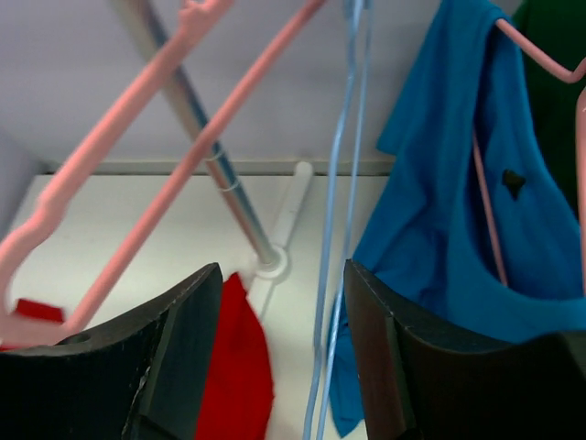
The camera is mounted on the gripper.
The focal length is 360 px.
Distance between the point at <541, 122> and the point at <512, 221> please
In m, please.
0.171 m
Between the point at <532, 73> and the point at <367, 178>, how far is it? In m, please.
0.313 m
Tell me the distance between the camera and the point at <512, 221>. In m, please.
0.210 m
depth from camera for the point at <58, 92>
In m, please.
0.549 m
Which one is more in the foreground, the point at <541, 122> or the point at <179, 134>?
the point at <541, 122>
